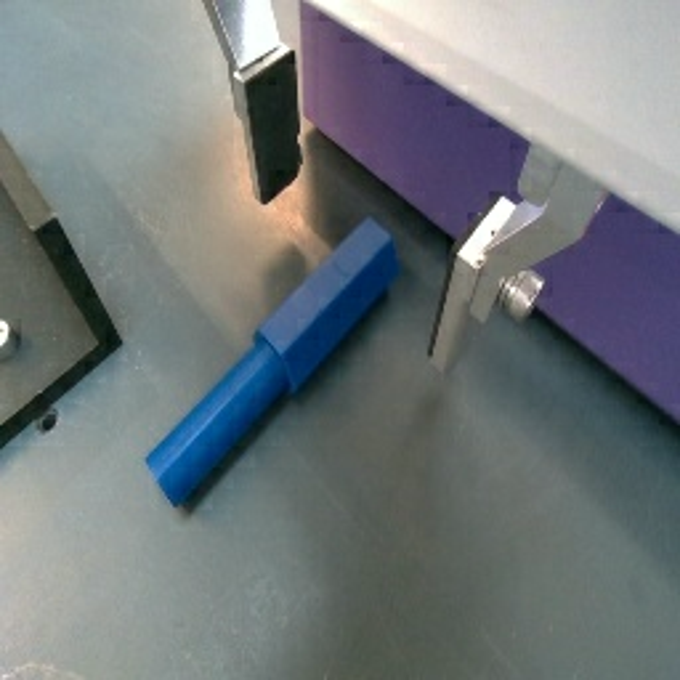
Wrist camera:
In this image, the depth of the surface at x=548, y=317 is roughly 16.3 cm.
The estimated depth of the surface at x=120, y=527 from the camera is 12.6 cm.
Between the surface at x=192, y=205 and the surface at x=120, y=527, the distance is 10.8 cm.
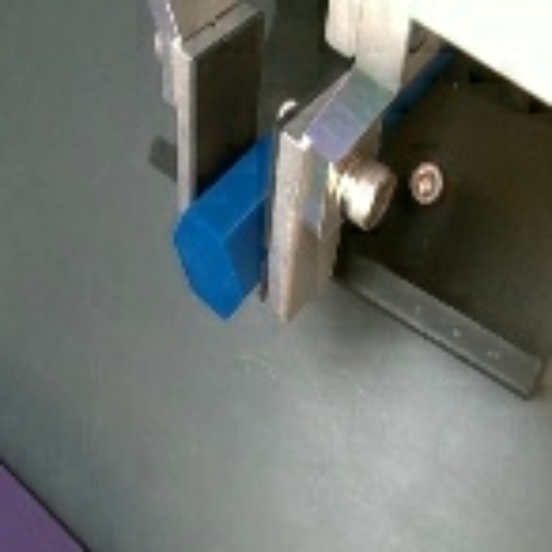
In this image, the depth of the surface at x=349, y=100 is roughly 11.7 cm.
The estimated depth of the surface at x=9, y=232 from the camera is 27.3 cm.
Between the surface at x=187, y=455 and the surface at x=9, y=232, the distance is 12.5 cm.
